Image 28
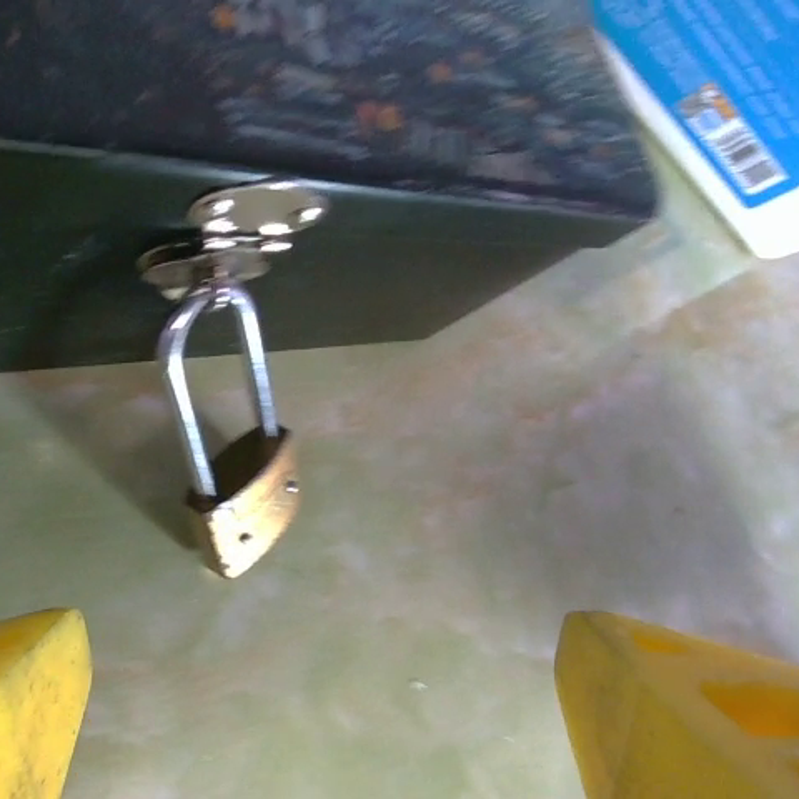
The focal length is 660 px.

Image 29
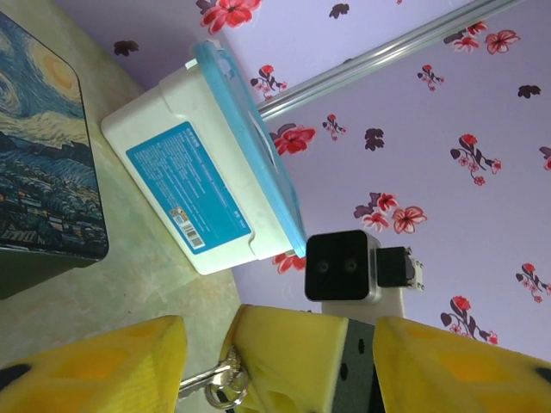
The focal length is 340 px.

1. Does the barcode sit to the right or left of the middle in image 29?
left
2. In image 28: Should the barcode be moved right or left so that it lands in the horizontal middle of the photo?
left
